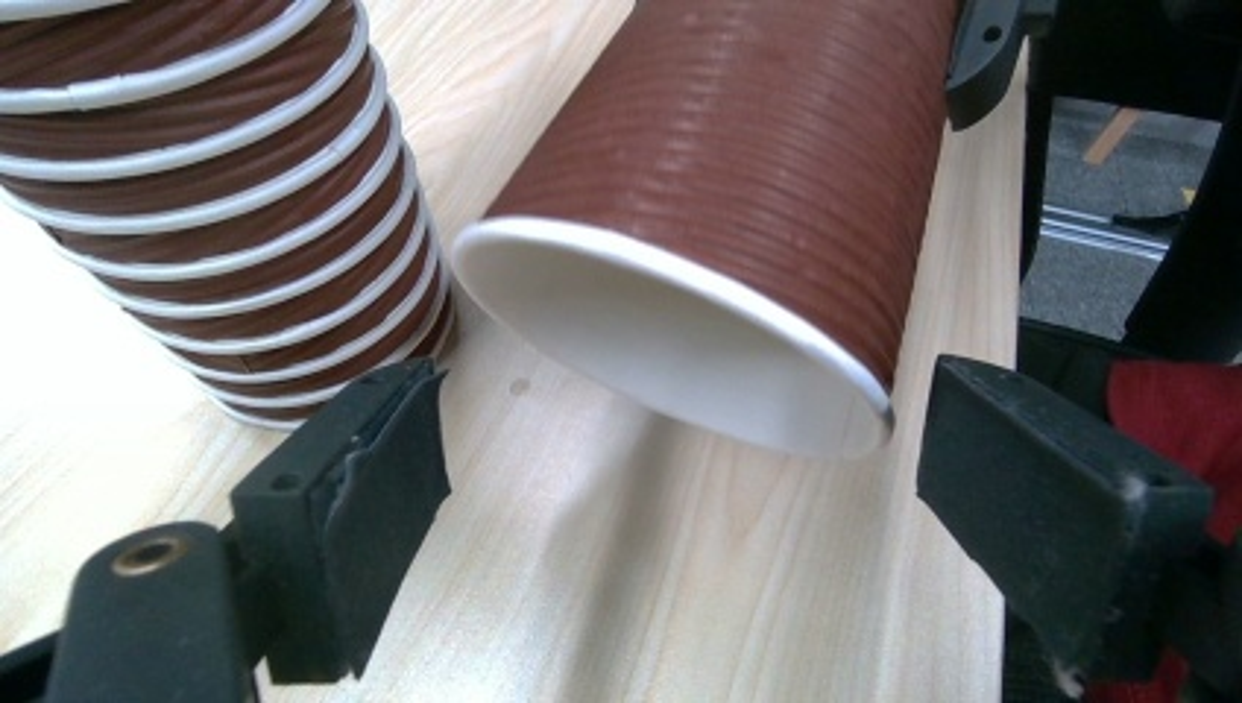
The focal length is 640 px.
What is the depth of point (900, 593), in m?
0.170
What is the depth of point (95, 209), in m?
0.125
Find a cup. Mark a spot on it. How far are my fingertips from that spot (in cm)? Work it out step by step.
Where the fingertips would meet: at (675, 394), depth ≈ 11.4 cm
Cup: at (733, 162), depth ≈ 8.8 cm
Ahead = object depth − fingertip depth = 8.8 − 11.4 = -2.6 cm
Right of the fingertips ≈ 0.6 cm
Down from the fingertips ≈ -3.4 cm
Total distance = √(ahead² + right² + down²) = √((-2.6)² + 0.6² + (-3.4)²) = 4.3 cm
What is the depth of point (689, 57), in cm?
10.0
